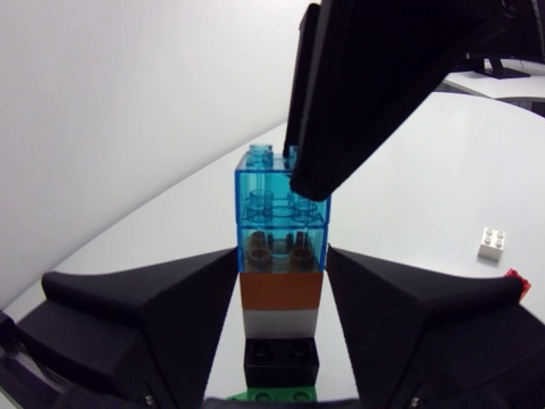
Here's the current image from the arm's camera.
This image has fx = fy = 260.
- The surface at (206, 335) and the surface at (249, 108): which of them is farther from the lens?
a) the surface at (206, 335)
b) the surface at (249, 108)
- b
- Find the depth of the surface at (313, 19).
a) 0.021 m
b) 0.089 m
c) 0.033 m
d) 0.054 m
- b
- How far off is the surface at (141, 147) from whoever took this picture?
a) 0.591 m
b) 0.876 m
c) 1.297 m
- a
